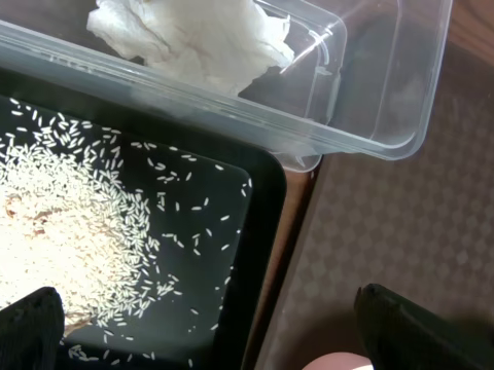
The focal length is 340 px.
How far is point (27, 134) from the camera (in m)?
0.233
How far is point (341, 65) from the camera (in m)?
0.279
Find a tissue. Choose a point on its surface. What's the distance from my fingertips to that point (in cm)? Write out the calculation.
Where the fingertips would meet: at (203, 304), depth ≈ 9.5 cm
Tissue: at (210, 41), depth ≈ 23.5 cm
Forward = object depth − fingertip depth = 23.5 − 9.5 = 14.0 cm
Right of the fingertips ≈ 0.3 cm
Down from the fingertips ≈ -13.5 cm
Total distance = √(forward² + right² + down²) = √(14.0² + 0.3² + (-13.5)²) = 19.5 cm
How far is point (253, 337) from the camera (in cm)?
26.8
